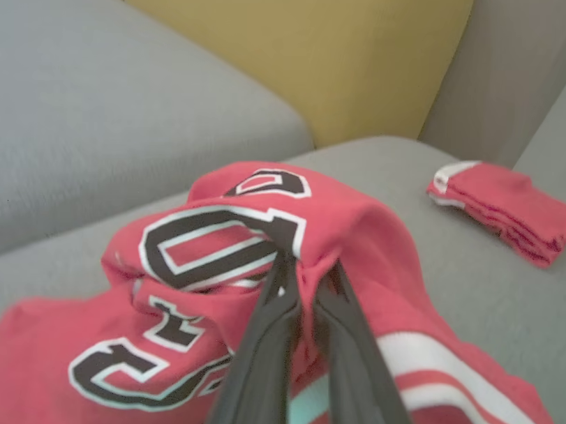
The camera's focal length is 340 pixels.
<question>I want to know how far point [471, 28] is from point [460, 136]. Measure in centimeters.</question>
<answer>22.8 centimeters.</answer>
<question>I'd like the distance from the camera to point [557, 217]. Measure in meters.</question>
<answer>0.364 meters.</answer>
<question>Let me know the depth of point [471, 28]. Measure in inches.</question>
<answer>27.4 inches.</answer>
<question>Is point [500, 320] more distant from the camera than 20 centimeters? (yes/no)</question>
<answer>Yes.</answer>
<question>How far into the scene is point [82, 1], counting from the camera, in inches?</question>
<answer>38.4 inches.</answer>
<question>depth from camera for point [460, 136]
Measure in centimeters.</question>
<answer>78.5 centimeters.</answer>
